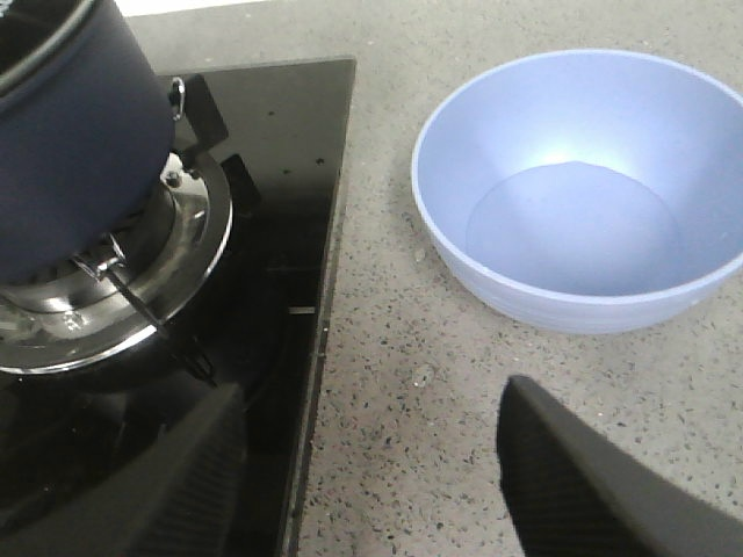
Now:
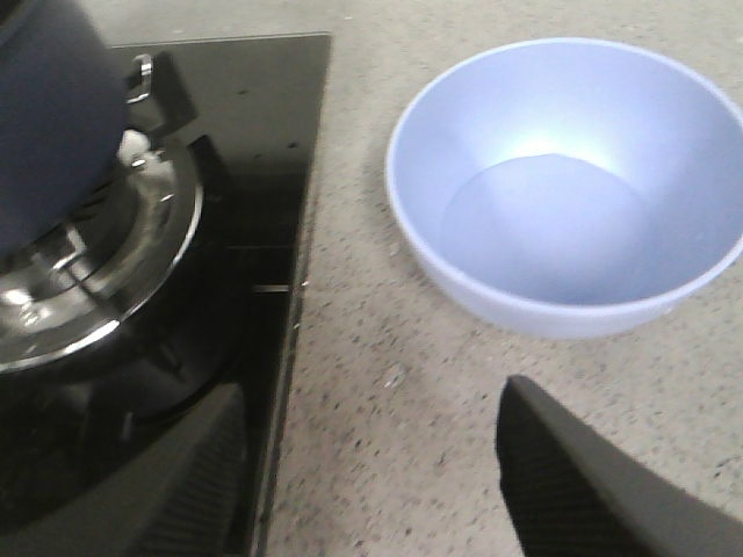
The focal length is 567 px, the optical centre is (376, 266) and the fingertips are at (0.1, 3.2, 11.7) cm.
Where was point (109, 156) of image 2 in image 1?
[155, 168]
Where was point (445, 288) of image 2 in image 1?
[471, 285]
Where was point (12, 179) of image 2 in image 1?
[63, 189]
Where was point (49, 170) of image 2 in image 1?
[97, 180]
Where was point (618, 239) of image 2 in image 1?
[641, 240]
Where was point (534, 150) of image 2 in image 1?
[555, 158]
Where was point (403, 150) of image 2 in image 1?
[425, 158]
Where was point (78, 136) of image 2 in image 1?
[124, 149]
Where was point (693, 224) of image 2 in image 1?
[716, 223]
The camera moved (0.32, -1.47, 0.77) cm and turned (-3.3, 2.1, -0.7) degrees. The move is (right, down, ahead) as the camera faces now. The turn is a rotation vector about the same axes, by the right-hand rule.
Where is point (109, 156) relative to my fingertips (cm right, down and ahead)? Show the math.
Match in image 1: (155, 168)
Lens distortion: small
Corrected for the turn = (155, 168) rotated by (3.3, -2.1, 0.7) degrees = (129, 129)
Shift in y = 129 - 156 = -27 px
Pixels from centre = 129 - 266 = -137 px
Depth = (focal length × move down - pixels from centre × move ahead) / shift = (567 × (-1.47) - (-137) × 0.77) / (-27) = (-833.49 - (-105.49)) / (-27) = -728 / (-27) = 27.0 cm
Right of the camera = (x - centre x) × depth / focal length = (109 - 376) × 27.0 / 567 = -12.7 cm
Down from the camera = (y - centre y) × depth / focal length = (156 - 266) × 27.0 / 567 = -5.2 cm
From the fingertips = (right, down, depth) - fingertips = (-12.7, -5.2, 27.0) - (0.1, 3.2, 11.7) = (-12.8, -8.4, 15.3) cm
Would closing now pinch that exact spot? no
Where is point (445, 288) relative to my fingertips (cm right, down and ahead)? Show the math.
Match in image 1: (471, 285)
Lens distortion: small
Corrected for the turn = (471, 285) rotated by (3.3, -2.1, 0.7) degrees = (450, 253)
Shift in y = 253 - 288 = -35 px
Pixels from centre = 253 - 266 = -13 px
Depth = (focal length × move down - pixels from centre × move ahead) / shift = (567 × (-1.47) - (-13) × 0.77) / (-35) = (-833.49 - (-10.01)) / (-35) = -823.48 / (-35) = 23.5 cm
Right of the camera = (x - centre x) × depth / focal length = (445 - 376) × 23.5 / 567 = 2.9 cm
Down from the camera = (y - centre y) × depth / focal length = (288 - 266) × 23.5 / 567 = 0.9 cm
From the fingertips = (right, down, depth) - fingertips = (2.9, 0.9, 23.5) - (0.1, 3.2, 11.7) = (2.8, -2.3, 11.8) cm
Would closing now pinch that exact spot? no
